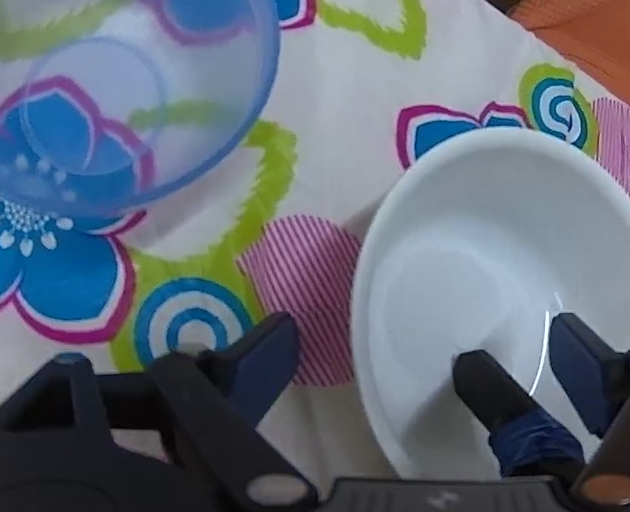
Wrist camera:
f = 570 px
The distance from the camera to the translucent blue bowl at pixel (93,52) is 17 centimeters.
From the translucent blue bowl at pixel (93,52) to the point at (512,323) it is 17 centimeters.
The scene depth at the point at (512,323) is 19 centimeters.
The distance from the camera to the point at (36,357) is 14 centimeters.
distance from the point at (219,295) to the point at (27,239) is roughly 6 centimeters
For the point at (219,295) versus the point at (184,484), closer to the camera is the point at (184,484).
